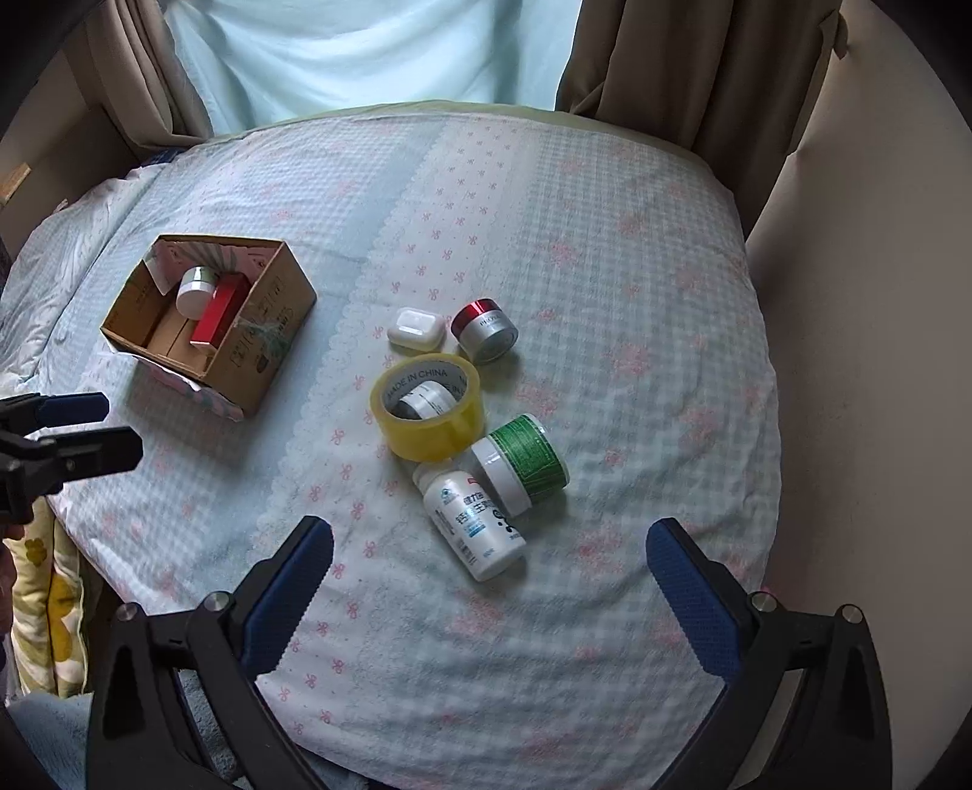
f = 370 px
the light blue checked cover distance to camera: 417 mm.
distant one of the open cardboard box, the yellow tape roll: The open cardboard box.
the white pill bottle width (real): 46 mm.
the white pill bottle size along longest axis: 94 mm.
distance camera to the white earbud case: 367 mm.
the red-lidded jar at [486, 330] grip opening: 52 mm.
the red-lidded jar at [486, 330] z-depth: 329 mm.
